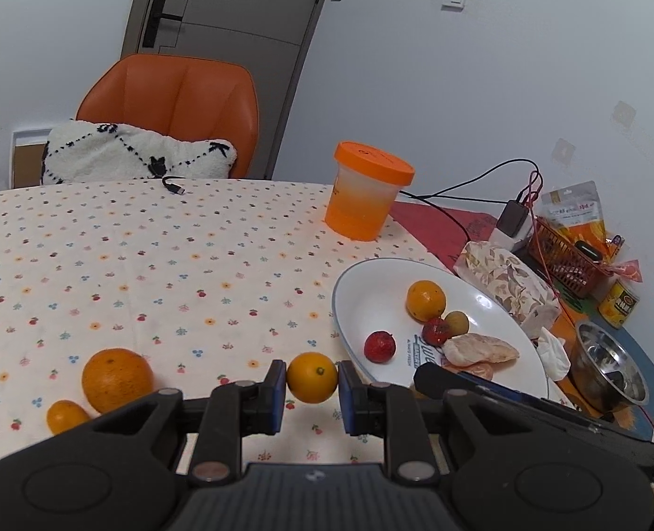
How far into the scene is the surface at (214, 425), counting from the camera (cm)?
7.5 centimeters
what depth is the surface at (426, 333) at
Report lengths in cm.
29.9 centimeters
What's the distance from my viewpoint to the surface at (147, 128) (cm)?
75.6 centimeters
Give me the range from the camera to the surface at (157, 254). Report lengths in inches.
11.7 inches
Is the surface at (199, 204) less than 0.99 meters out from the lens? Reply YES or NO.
YES
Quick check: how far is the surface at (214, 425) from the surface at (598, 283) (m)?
0.779 meters
